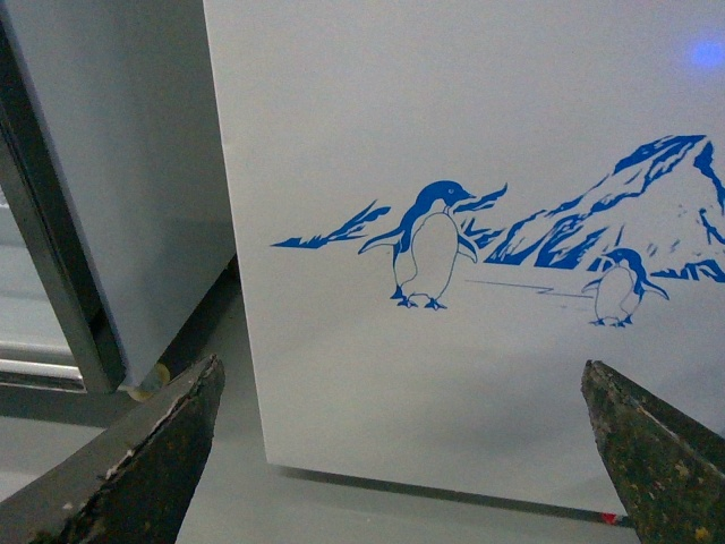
From where the picture was taken, point <399, 313> is about 40.9 centimeters away.
The distance between the lens and point <361, 153> is 33.8 centimeters.
Of point <356, 150> and point <373, 353>, the one with the larger depth is point <373, 353>.
The estimated depth of point <352, 359> from the camera is 44.6 centimeters.
Point <457, 353> lies at roughly 42.3 centimeters from the camera.
As the crow flies, point <424, 51> to point <399, 313> is 21.3 centimeters.
